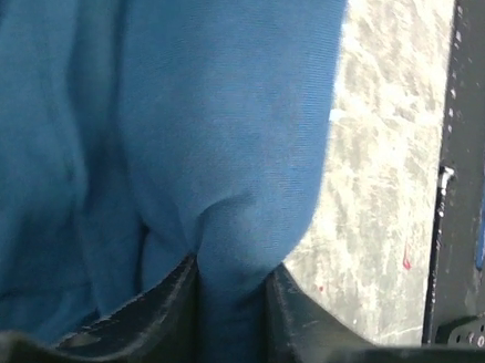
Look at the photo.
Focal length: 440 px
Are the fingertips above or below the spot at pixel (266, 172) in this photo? below
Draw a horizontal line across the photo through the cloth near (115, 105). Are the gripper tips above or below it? below
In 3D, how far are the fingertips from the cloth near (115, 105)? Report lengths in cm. 6.8 centimetres
